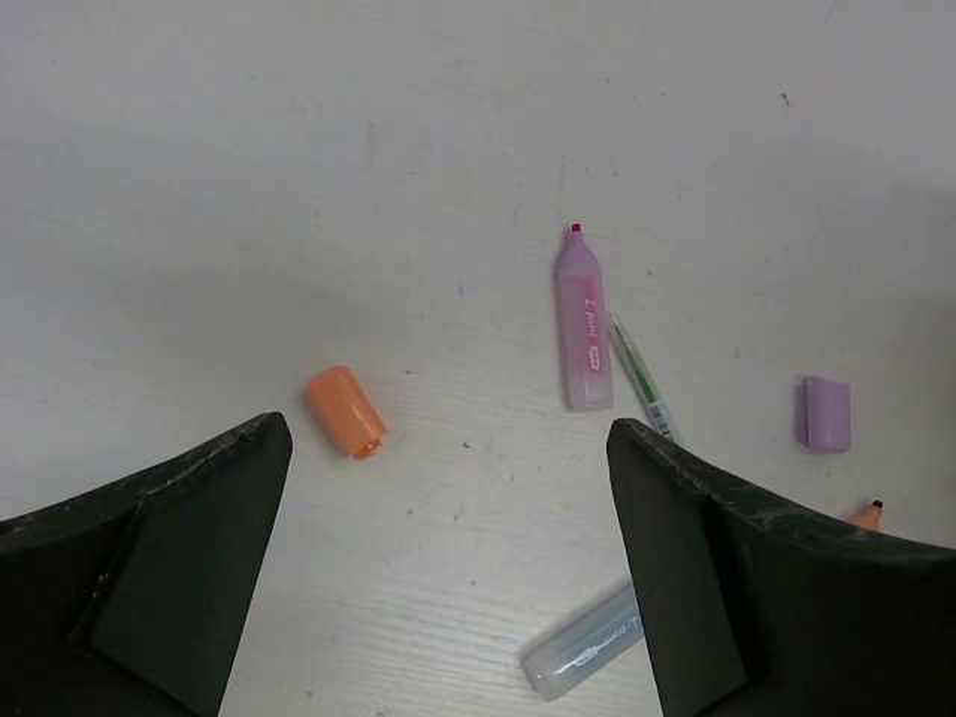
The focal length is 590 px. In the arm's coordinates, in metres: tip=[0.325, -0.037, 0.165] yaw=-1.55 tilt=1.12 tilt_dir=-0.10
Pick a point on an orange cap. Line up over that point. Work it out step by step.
Orange cap: pixel (347, 414)
Going straight down, the gripper lands at: (385, 461)
Error right in the picture ≈ -0.020 m
Error up in the picture ≈ 0.020 m
Picture right, in the arm's axes = (cos(yaw), sin(yaw)) = (cos(-1.55), sin(-1.55)) = (0.021, -1.000)
Picture up, in the arm's axes = (-sin(yaw), cos(yaw)) = (1.000, 0.021)
Move = error right * picture right + error up * picture up = -0.020 * (0.021, -1.000) + 0.020 * (1.000, 0.021) = (0.020, 0.020) m
Target = tip + move = (0.325, -0.037) + (0.020, 0.020) = (0.345, -0.017) m
Distance to move = sqrt(0.020^2 + 0.020^2) = 0.028 m
Lined up to begin with (within 0.02 m)? 0.028 >= 0.02, so no
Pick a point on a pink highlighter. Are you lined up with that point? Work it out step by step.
Pink highlighter: pixel (586, 357)
Going straight down, the gripper lands at: (385, 461)
Error right in the picture ≈ 0.101 m
Error up in the picture ≈ 0.054 m
Picture right, in the arm's axes = (cos(yaw), sin(yaw)) = (cos(-1.55), sin(-1.55)) = (0.021, -1.000)
Picture up, in the arm's axes = (-sin(yaw), cos(yaw)) = (1.000, 0.021)
Move = error right * picture right + error up * picture up = 0.101 * (0.021, -1.000) + 0.054 * (1.000, 0.021) = (0.056, -0.100) m
Target = tip + move = (0.325, -0.037) + (0.056, -0.100) = (0.381, -0.137) m
Distance to move = sqrt(0.056^2 + (-0.100)^2) = 0.115 m
Lined up (within 0.02 m)? 0.115 >= 0.02, so no
